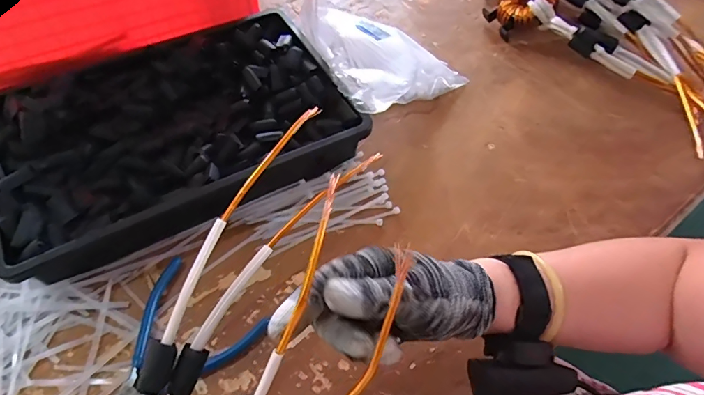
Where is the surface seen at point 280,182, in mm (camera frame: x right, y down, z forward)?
(-80, -16, 468)

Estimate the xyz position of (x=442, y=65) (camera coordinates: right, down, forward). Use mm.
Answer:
(121, -177, 568)

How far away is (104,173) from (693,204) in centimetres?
65.9

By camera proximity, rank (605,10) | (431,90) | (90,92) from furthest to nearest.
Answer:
(605,10)
(431,90)
(90,92)

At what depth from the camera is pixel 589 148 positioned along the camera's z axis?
1.737 ft

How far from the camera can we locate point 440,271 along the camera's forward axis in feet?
0.914

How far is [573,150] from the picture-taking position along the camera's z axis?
0.528 metres

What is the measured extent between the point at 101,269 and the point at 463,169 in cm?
40.5

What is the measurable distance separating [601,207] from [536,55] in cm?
26.5

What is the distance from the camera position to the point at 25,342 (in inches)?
14.24

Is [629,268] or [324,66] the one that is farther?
[324,66]

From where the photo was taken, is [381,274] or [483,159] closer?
[381,274]

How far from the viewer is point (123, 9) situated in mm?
509

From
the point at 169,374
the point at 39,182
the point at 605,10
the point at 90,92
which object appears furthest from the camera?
the point at 605,10

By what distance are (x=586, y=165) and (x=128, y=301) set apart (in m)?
0.530

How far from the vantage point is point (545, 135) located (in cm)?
53.6

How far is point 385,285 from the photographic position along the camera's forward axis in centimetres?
25.8

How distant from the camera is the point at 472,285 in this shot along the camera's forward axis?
0.287 metres

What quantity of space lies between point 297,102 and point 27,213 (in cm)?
29.3

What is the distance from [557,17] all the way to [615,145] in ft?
0.642

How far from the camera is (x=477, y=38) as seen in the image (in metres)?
0.636

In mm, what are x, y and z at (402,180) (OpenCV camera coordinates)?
(57, -19, 481)

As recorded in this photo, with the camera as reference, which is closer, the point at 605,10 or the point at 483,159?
the point at 483,159
